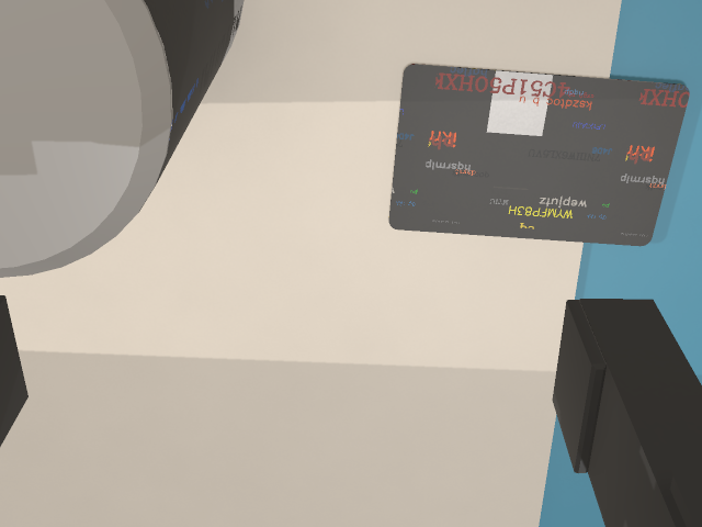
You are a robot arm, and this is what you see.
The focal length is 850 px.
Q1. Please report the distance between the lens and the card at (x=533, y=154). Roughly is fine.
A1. about 10 in

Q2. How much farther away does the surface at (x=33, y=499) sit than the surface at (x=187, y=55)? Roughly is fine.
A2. about 7 in

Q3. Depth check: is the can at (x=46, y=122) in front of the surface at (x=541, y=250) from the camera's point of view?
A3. yes

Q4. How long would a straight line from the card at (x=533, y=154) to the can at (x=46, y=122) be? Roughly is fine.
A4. about 6 in

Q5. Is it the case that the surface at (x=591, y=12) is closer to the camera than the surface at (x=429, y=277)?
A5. yes

